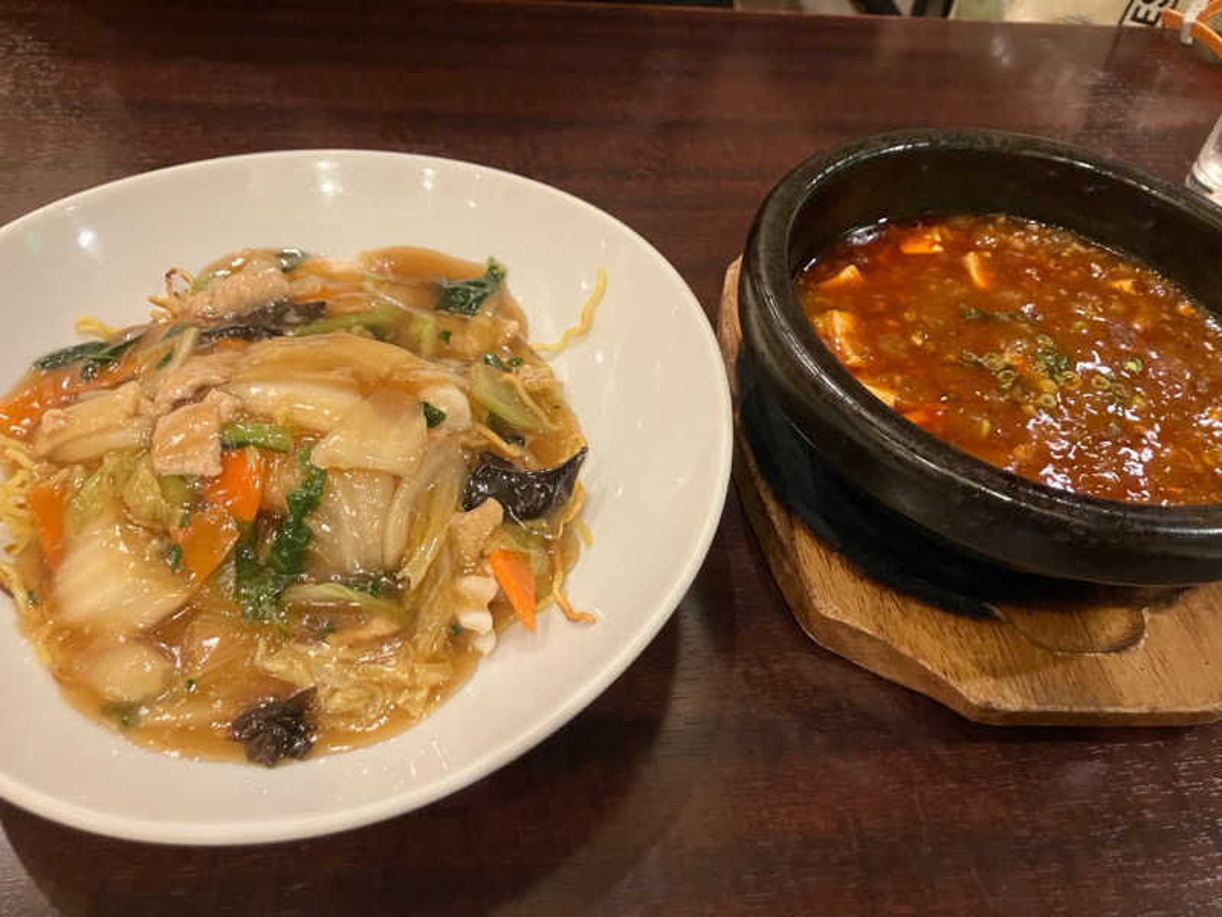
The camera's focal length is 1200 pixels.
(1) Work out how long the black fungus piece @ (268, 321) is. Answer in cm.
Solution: 4.7
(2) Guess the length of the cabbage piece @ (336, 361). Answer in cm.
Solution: 7.3
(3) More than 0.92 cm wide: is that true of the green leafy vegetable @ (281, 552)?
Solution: yes
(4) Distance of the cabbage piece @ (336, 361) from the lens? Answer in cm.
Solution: 40.0
